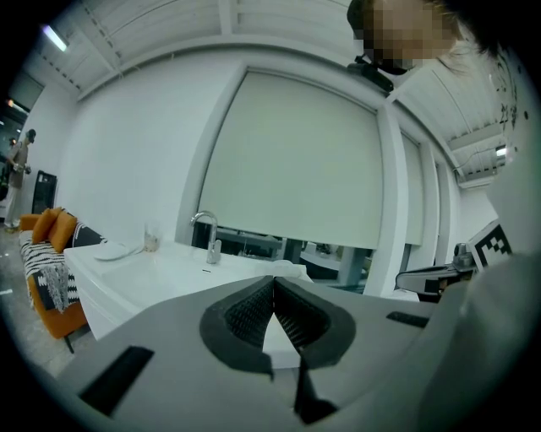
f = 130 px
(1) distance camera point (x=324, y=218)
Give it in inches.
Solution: 35.5 in
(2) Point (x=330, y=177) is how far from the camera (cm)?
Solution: 91.7 cm
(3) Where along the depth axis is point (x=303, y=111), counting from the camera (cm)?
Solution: 91.6 cm
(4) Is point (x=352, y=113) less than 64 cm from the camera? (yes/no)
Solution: no
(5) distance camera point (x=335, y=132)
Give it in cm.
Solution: 94.1 cm
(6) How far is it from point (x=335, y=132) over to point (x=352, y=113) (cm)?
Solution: 44.3 cm
